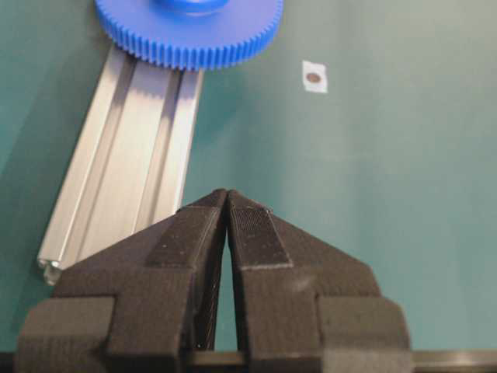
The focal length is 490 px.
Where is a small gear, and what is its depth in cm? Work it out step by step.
Position in the image: (176, 34)
Edge pixels: (109, 35), (275, 35)
Span in the image = 275 - 109 = 166 px
Actual span ≈ 11.3 cm
Distance = focal length · actual span / span in the image = 490 · 11.3 / 166 = 33.4 cm
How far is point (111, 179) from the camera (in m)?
0.286
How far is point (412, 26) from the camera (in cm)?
45.7
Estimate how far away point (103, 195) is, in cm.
27.9
